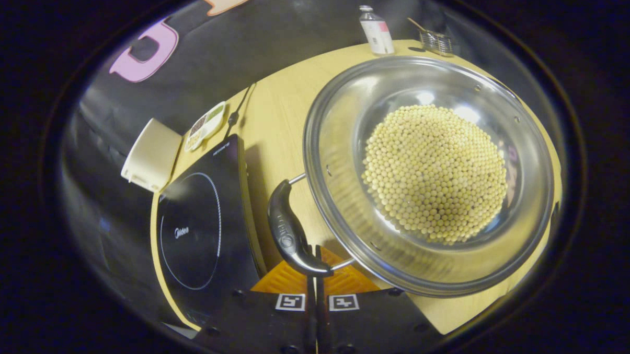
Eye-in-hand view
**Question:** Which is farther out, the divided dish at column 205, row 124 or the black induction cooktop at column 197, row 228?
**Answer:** I think the divided dish.

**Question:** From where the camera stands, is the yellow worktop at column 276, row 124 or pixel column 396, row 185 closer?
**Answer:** Pixel column 396, row 185, I think.

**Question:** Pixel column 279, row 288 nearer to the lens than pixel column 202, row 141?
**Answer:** Yes

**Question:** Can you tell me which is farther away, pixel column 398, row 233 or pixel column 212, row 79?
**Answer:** Pixel column 212, row 79, by depth.

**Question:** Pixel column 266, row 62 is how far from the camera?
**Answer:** Close to 38.8 centimetres.

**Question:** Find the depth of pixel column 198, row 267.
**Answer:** Depth: 14.3 centimetres.

